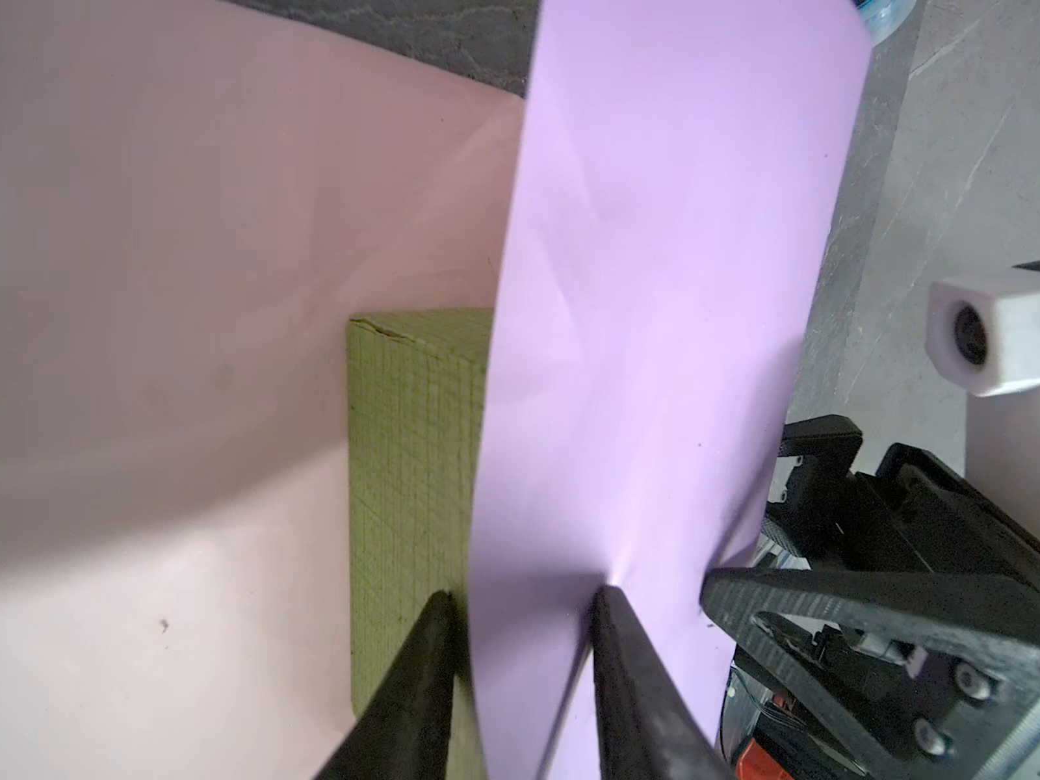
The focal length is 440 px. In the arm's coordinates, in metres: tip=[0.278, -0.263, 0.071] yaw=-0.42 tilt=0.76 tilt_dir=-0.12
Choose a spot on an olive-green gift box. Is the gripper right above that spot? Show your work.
Olive-green gift box: at (409, 473)
Going straight down, the gripper lands at: (522, 622)
Offset right in the image ≈ -0.011 m
Offset up in the image ≈ 0.026 m
Image right, in the arm's axes = (cos(yaw), sin(yaw)) = (cos(-0.42), sin(-0.42)) = (0.913, -0.408)
Image up, in the arm's axes = (-sin(yaw), cos(yaw)) = (0.408, 0.913)
Move = offset right × image right + offset up × image up = -0.011 × (0.913, -0.408) + 0.026 × (0.408, 0.913) = (0.001, 0.028) m
Goal = tip + move = (0.278, -0.263) + (0.001, 0.028) = (0.279, -0.235) m
Distance to move = √(0.001² + 0.028²) = 0.028 m
Lined up (within 0.02 m)? 0.028 ≥ 0.02, so no
